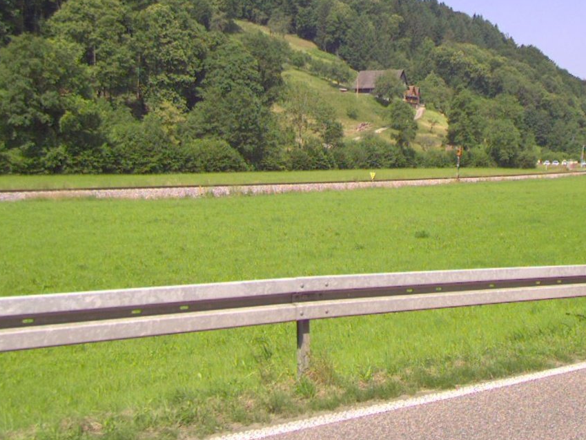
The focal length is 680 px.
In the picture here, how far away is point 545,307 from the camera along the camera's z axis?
52.3ft

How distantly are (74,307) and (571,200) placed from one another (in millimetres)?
44641

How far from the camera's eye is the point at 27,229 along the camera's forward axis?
3065 centimetres

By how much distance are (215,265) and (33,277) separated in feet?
18.8

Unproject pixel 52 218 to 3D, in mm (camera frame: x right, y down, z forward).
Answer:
(-12339, -93, 35515)

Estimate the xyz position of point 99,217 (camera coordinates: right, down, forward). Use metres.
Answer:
(-10.20, -0.17, 36.50)

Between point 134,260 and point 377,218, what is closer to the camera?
point 134,260

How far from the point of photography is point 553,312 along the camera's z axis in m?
14.4

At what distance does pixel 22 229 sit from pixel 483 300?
28.5 m

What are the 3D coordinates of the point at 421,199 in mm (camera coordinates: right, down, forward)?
(9880, -1562, 51678)

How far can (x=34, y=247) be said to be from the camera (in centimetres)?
2629

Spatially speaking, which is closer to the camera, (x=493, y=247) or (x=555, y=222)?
(x=493, y=247)

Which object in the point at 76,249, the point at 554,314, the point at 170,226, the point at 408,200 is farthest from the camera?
the point at 408,200

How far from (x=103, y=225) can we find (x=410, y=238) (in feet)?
47.9

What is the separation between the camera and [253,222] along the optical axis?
35.8 metres

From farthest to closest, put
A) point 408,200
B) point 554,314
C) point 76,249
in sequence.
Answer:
point 408,200
point 76,249
point 554,314

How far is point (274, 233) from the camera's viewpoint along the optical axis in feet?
103

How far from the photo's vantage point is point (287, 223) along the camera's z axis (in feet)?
116

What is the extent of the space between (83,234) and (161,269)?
8.80 metres

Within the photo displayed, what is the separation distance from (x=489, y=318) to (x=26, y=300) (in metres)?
12.2

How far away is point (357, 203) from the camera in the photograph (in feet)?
156

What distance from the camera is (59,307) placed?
17928 millimetres

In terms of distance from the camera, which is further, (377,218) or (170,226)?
(377,218)
